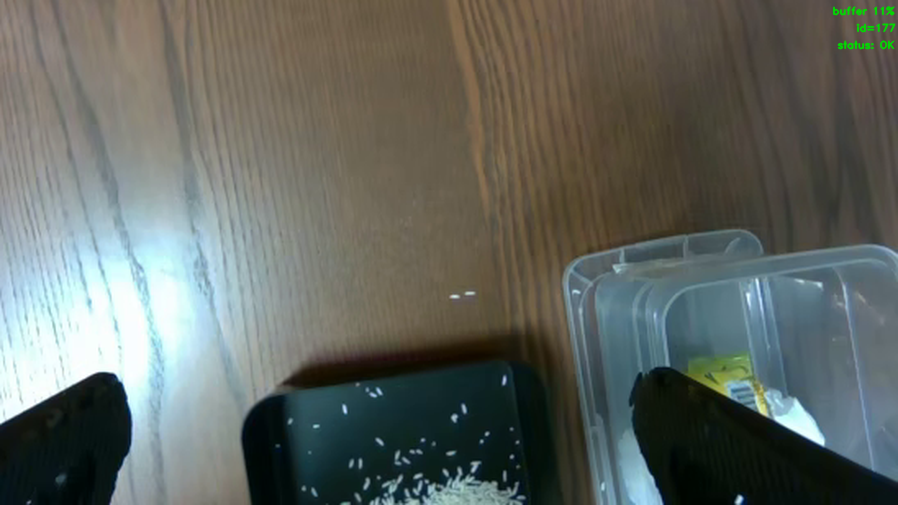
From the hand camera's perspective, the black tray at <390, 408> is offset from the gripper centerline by 21 centimeters down.
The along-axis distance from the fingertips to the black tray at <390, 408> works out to 19 centimeters.
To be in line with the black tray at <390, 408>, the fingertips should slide 1 centimeter to the right.
